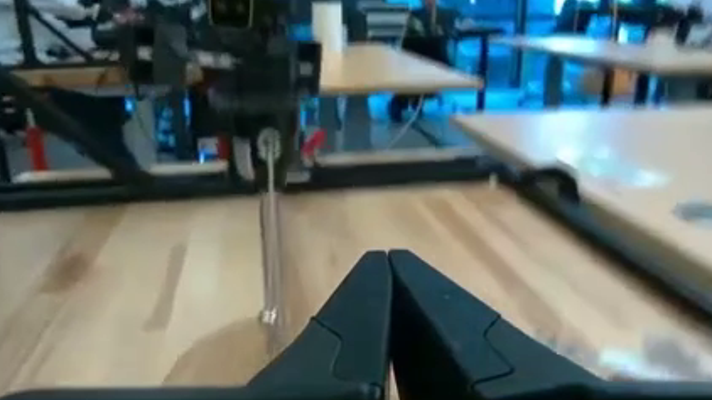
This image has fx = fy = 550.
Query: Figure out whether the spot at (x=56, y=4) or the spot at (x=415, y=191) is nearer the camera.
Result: The spot at (x=415, y=191).
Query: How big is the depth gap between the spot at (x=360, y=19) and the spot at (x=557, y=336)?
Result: Approx. 360 centimetres.
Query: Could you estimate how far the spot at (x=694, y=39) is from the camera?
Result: Approx. 361 centimetres.
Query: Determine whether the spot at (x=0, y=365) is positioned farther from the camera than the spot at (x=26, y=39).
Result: Nope.
